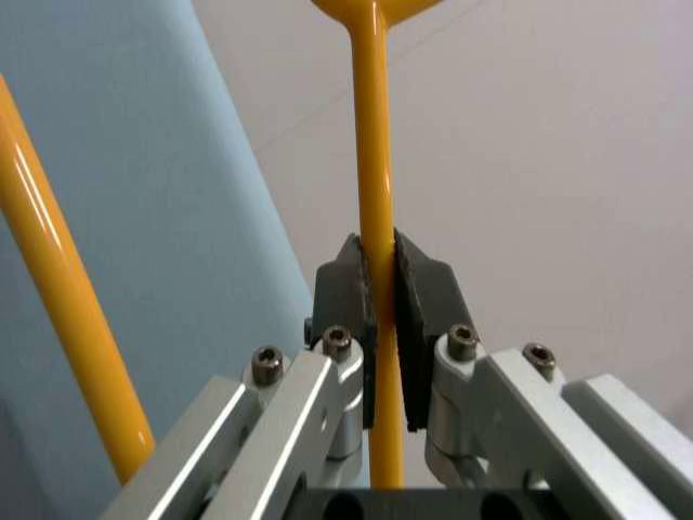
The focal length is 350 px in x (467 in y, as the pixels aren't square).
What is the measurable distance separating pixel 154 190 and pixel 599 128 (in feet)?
2.651

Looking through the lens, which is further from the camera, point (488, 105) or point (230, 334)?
point (488, 105)

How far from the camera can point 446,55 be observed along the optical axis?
673 millimetres

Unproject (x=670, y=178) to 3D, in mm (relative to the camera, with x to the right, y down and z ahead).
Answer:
(661, -124, 704)

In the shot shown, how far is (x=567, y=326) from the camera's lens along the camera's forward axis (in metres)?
0.684

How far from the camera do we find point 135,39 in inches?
19.08

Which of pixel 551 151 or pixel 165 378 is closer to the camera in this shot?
pixel 165 378

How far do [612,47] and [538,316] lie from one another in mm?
431

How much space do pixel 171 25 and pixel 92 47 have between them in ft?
0.344

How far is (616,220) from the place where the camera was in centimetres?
69.6

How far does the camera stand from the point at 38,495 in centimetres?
44.6

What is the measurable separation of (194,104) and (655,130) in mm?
863

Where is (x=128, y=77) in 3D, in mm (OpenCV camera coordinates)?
(-295, -188, 481)

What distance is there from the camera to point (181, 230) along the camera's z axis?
482mm

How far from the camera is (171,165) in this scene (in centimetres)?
48.4

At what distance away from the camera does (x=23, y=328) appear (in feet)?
1.481

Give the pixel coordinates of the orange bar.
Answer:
(374, 195)
